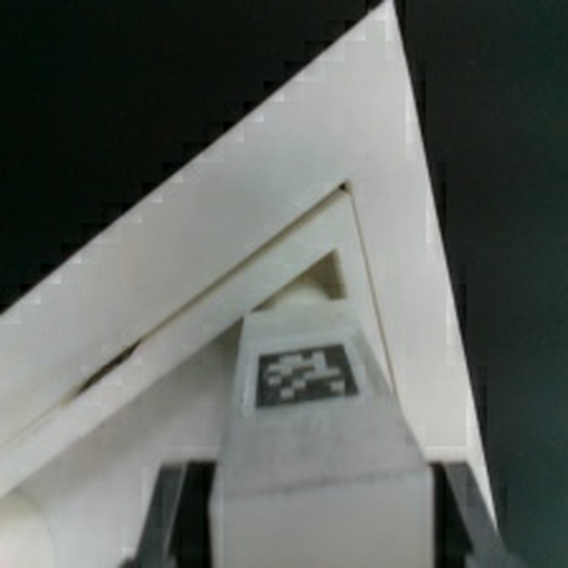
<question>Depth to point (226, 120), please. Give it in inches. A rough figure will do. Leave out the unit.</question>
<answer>5</answer>
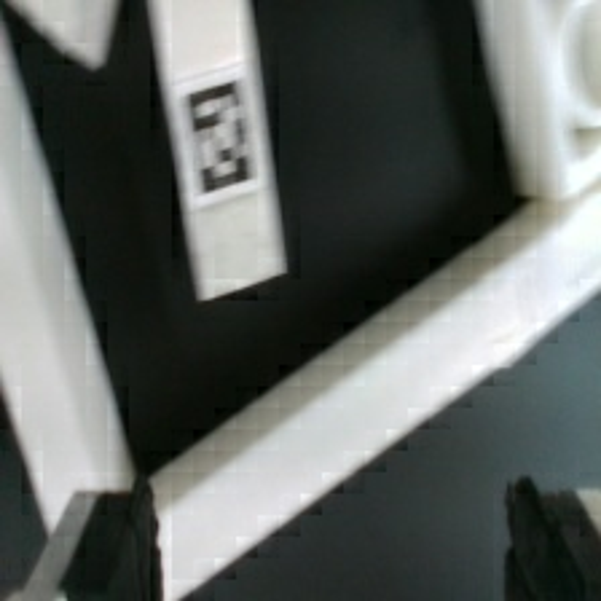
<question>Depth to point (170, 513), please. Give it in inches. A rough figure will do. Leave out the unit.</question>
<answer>6</answer>
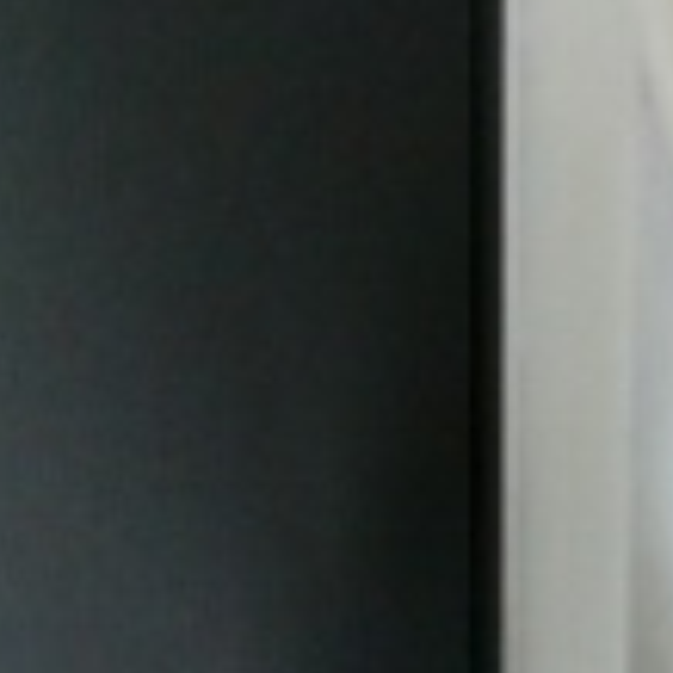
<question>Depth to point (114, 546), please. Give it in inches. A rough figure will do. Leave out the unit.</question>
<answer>4</answer>
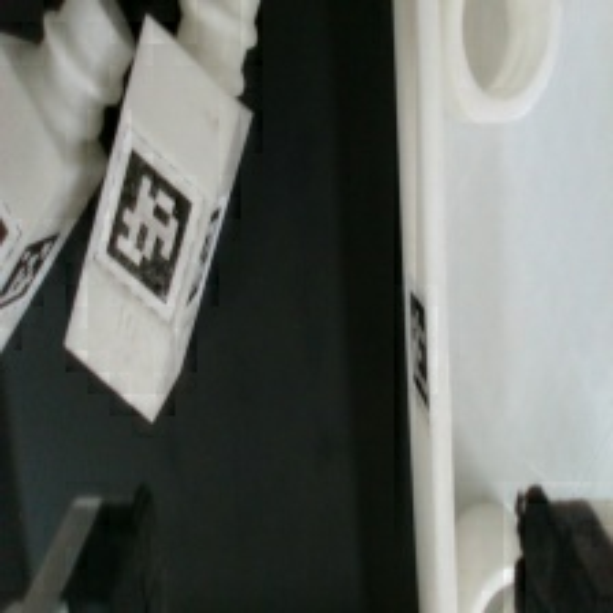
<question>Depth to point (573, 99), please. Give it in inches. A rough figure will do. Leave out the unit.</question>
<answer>6</answer>
